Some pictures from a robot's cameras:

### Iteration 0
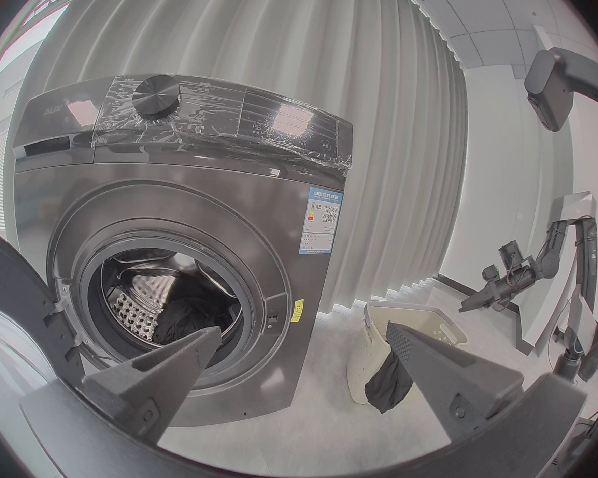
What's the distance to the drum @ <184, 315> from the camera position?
433 mm
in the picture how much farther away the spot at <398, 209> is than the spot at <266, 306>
775 mm
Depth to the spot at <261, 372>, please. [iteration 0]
346 mm

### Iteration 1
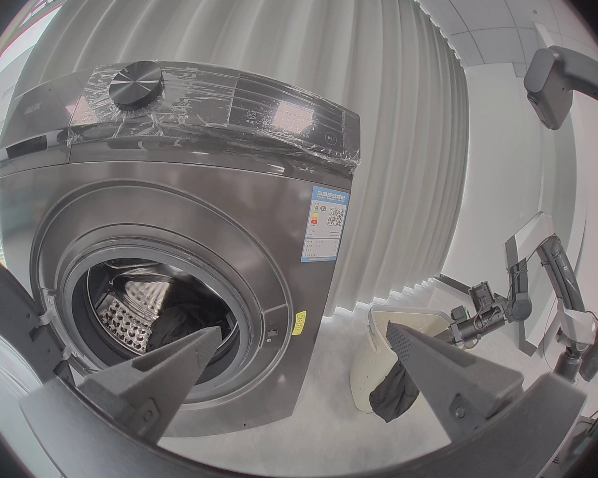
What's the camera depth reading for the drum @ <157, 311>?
445 mm
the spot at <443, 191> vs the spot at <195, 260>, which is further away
the spot at <443, 191>
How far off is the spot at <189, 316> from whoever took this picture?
434 mm
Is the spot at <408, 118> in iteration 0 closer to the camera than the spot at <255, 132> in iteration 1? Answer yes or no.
no

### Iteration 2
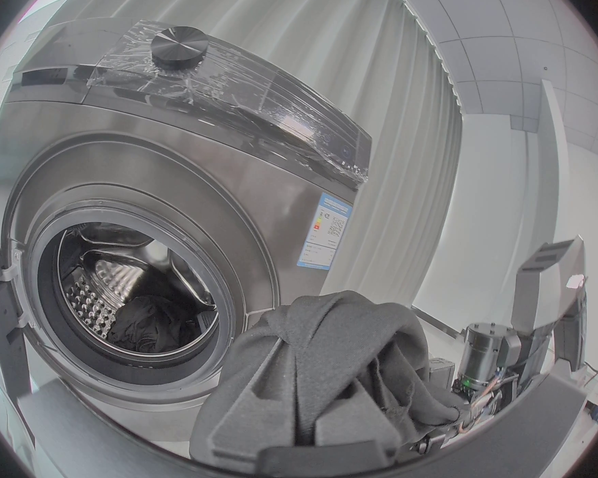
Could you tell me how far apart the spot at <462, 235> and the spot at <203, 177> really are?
2553 mm
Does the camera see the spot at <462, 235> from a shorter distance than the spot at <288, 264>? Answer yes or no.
no
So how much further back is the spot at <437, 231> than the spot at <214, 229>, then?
1526 mm
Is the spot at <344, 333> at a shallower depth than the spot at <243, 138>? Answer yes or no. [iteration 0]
no
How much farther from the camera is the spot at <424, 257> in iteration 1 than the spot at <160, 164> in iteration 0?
1255 mm
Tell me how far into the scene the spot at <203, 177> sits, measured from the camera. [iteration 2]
164 mm
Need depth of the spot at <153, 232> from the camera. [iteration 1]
172 mm
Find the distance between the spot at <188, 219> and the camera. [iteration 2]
175 mm
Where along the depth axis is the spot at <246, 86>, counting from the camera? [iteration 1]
157 mm
